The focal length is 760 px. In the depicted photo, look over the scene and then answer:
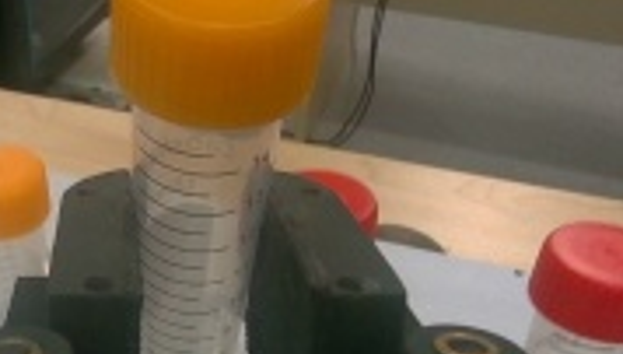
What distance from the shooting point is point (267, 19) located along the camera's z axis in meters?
0.06

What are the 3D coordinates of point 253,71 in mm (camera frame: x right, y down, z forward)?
(-5, -9, 66)

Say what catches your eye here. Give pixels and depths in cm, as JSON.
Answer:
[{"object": "orange-capped tube", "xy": [204, 201], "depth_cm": 7.8}]

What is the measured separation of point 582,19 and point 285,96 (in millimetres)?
1476

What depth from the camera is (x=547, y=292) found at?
0.14 m

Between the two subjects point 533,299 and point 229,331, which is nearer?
point 229,331

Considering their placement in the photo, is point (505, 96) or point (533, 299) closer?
point (533, 299)

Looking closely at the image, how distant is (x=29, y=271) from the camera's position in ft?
0.52

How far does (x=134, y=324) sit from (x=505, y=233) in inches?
13.86

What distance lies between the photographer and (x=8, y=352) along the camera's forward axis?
0.07 metres

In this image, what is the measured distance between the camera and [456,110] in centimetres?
196.0

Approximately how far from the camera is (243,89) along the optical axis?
0.219ft

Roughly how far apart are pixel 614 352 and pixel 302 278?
80 millimetres

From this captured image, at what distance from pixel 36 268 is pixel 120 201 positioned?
8.3 cm

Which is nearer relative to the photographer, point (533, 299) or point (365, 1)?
point (533, 299)

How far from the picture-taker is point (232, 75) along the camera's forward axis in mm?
65

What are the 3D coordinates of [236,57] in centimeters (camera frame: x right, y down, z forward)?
(-0.6, -1.0, 6.4)

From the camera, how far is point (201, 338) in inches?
3.78
